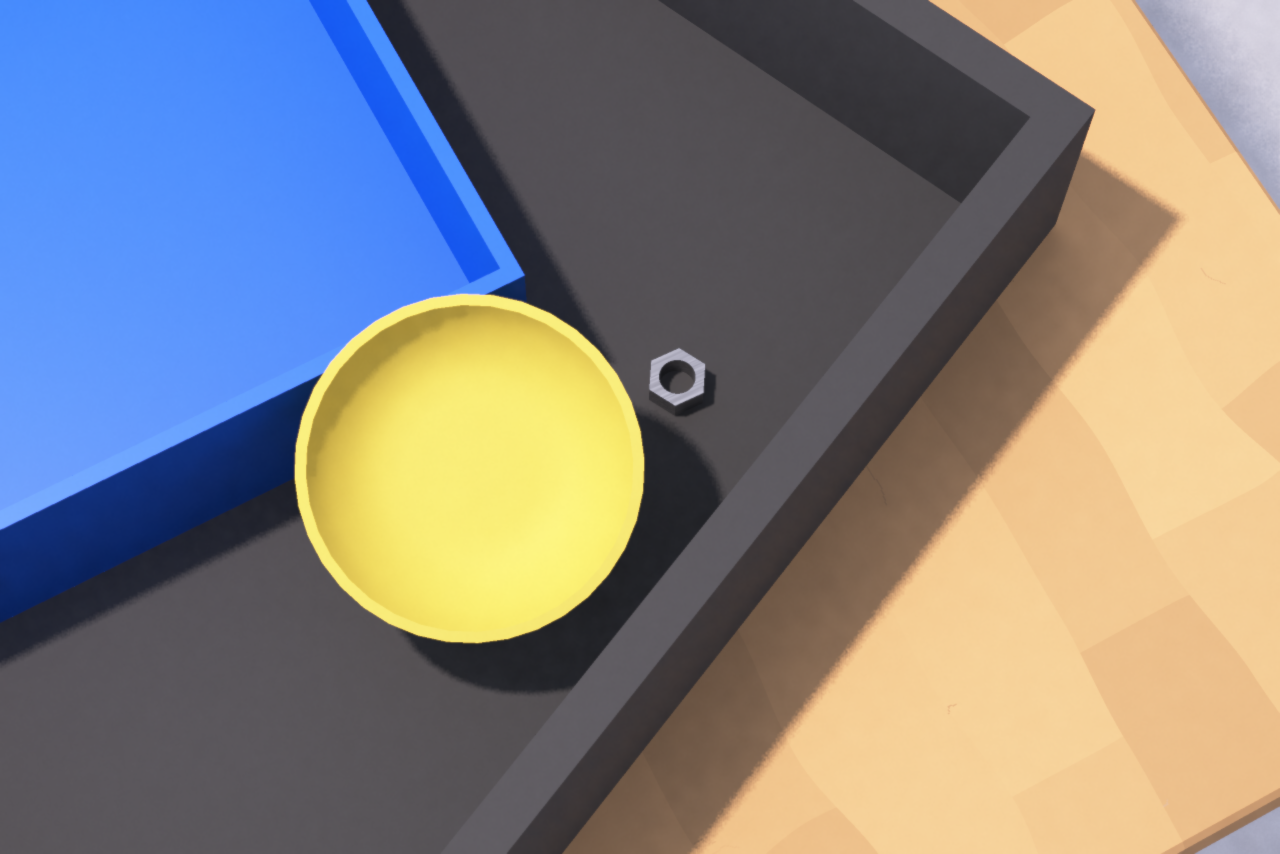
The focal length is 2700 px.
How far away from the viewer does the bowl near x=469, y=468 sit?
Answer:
Estimated at 30 inches.
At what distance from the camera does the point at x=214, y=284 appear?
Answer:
It's 32 inches away.
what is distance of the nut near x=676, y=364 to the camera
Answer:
That's 32 inches.
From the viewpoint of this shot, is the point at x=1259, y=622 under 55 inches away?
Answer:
yes
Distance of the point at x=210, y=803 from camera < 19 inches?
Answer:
no
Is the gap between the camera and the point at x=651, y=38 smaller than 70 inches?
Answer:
yes
